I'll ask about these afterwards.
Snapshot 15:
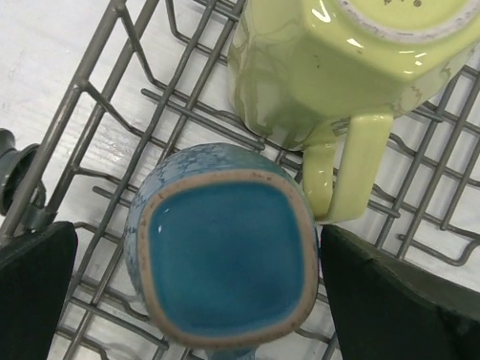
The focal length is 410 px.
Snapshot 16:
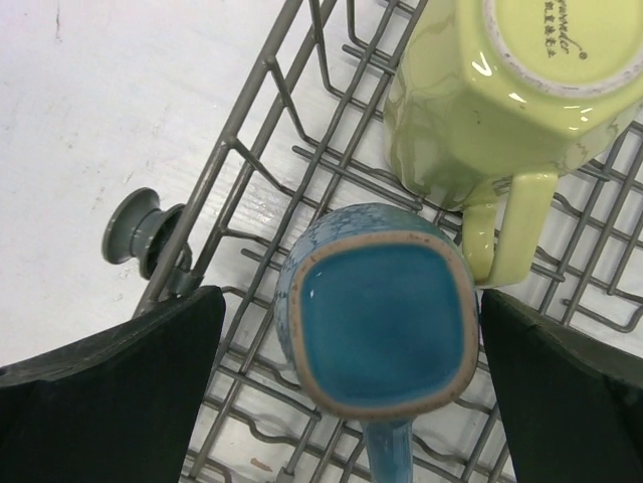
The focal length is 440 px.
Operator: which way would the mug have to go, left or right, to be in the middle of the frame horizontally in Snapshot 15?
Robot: left
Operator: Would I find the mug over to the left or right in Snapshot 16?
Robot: right
